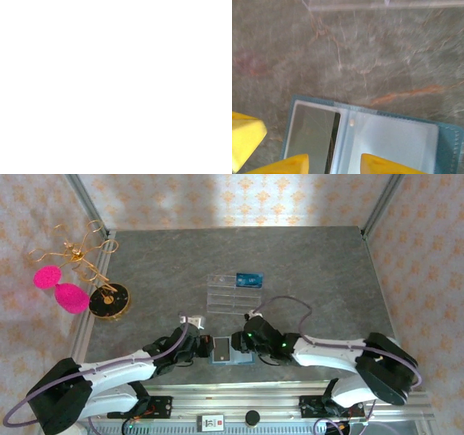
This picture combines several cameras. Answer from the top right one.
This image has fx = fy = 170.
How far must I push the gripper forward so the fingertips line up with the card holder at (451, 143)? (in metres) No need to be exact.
0.02
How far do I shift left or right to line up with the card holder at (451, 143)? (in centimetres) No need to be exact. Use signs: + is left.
-8
